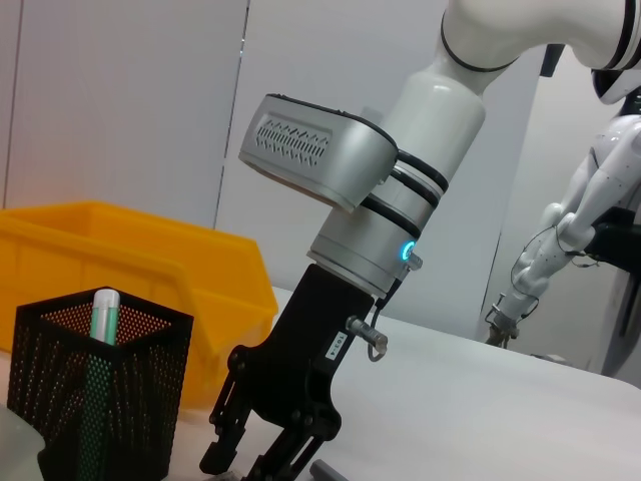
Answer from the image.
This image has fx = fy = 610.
Input: Order the spot at (31, 185) and the green-and-white glue tube seen at (100, 330) by distance to the camera: which is closest?
Output: the green-and-white glue tube seen at (100, 330)
Input: Order the spot at (625, 372) and the spot at (365, 24) by distance to the camera: which is closest?
Output: the spot at (365, 24)
Input: Order the spot at (216, 95) and the spot at (553, 448) by distance to the camera: which is closest?
Output: the spot at (553, 448)
Input: Order the spot at (519, 269) and the spot at (494, 248) by distance to the camera: which is closest?
Output: the spot at (494, 248)
